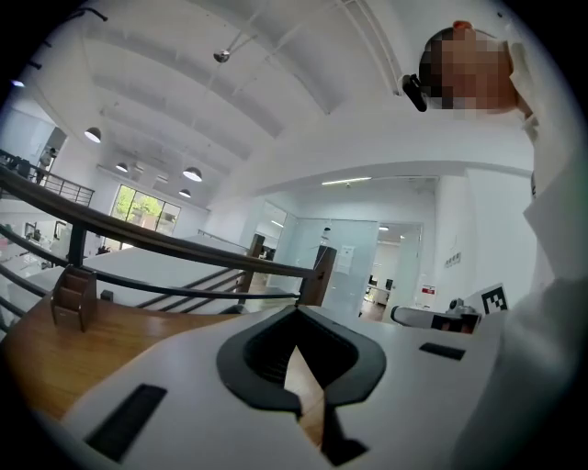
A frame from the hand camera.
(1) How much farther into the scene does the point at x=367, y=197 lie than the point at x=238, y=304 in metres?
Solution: 0.93 meters
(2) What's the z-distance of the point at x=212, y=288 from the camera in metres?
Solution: 1.97 meters
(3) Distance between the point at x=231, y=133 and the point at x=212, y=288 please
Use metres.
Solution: 3.57 meters
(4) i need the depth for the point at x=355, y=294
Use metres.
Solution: 2.87 meters
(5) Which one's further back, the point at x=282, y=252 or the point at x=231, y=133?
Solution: the point at x=282, y=252
